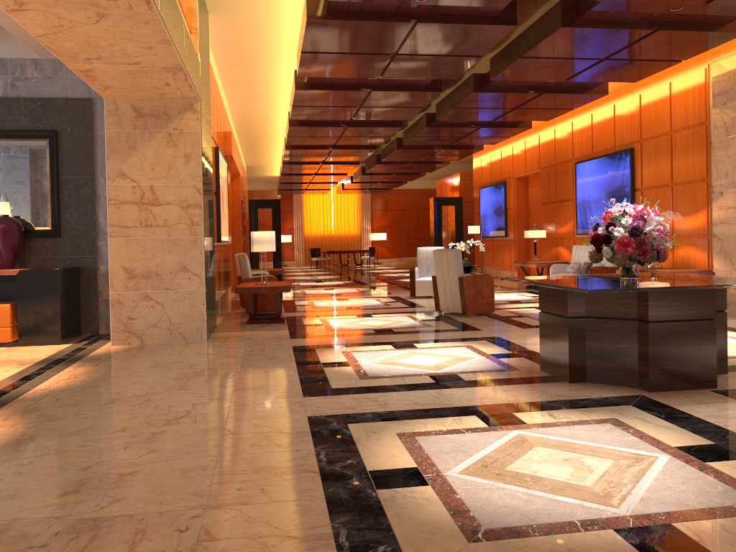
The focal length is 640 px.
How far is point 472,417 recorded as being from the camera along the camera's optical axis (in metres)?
3.92

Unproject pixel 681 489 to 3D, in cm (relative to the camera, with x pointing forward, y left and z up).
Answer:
(273, -134, -102)

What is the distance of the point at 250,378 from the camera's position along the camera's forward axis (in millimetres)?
5197

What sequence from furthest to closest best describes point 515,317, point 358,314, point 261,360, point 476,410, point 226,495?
point 358,314
point 515,317
point 261,360
point 476,410
point 226,495

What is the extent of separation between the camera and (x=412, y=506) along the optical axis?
8.60 feet

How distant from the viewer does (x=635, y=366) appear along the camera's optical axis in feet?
15.0

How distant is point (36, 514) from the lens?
8.60 feet

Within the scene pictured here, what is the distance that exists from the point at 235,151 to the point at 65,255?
538cm

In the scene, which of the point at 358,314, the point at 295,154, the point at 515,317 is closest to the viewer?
the point at 515,317

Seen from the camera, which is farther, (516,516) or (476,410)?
(476,410)

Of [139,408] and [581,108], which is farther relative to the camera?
[581,108]

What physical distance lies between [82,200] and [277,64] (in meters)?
4.41

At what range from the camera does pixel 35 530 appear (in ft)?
8.12

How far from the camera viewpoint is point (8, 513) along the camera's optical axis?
2.64m

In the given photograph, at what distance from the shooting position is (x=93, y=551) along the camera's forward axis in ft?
7.52

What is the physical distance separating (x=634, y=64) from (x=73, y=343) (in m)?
7.64

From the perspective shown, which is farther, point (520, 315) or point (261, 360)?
point (520, 315)

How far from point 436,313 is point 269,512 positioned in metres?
7.14

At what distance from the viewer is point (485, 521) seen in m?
2.46

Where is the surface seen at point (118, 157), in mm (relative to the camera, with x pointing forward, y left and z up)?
(7061, 2761, 1036)

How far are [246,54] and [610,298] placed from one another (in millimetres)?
7692

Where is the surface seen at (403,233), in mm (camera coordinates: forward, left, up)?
(32377, -1809, 842)

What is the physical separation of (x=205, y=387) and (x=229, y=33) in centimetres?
612
